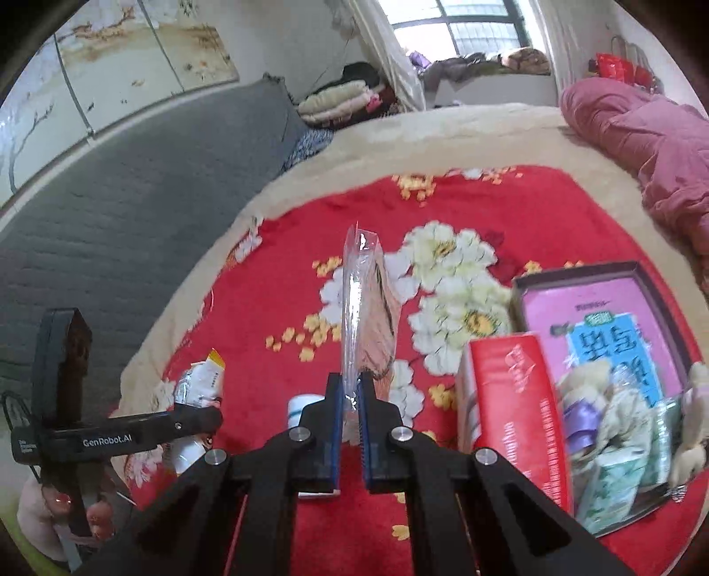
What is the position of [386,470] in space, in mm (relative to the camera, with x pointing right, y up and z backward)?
(9, -44, -64)

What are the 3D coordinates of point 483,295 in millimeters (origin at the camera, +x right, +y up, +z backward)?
(173, 19, -329)

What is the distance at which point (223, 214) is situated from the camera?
0.90 m

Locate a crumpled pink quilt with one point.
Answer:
(656,146)

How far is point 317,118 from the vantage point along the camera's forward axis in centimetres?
149.4

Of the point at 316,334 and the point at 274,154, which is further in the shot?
the point at 274,154

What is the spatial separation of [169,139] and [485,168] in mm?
1048

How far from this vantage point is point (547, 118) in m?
0.78

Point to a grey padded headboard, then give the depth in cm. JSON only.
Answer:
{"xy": [133, 200], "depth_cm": 57.7}

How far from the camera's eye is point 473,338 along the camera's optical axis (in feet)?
0.95

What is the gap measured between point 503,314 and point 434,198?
1.044ft

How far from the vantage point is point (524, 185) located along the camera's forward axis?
443 mm

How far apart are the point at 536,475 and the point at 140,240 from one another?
36.94 inches

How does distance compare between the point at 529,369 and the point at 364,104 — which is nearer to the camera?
the point at 529,369

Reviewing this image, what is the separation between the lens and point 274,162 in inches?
46.62

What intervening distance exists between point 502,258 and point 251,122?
134.1cm

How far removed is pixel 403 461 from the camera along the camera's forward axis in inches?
2.69

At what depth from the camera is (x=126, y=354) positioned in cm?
52.8

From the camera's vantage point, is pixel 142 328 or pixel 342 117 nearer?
pixel 142 328
